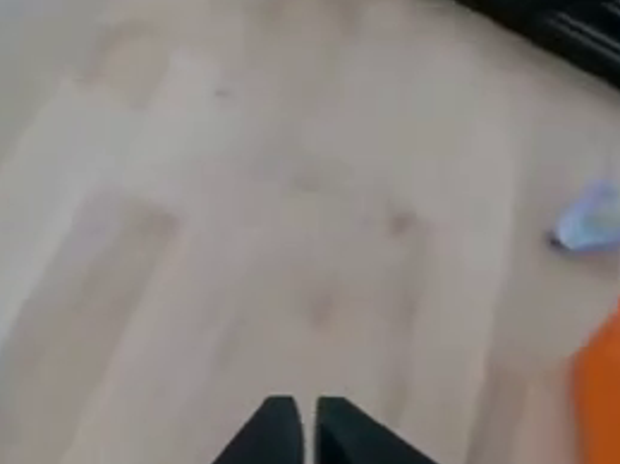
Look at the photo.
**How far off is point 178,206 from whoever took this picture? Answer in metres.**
0.415

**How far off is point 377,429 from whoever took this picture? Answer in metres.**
0.093

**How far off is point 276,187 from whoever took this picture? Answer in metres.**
0.448

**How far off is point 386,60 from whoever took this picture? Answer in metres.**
0.538

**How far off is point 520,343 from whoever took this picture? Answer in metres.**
0.460

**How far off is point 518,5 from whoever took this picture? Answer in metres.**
0.601

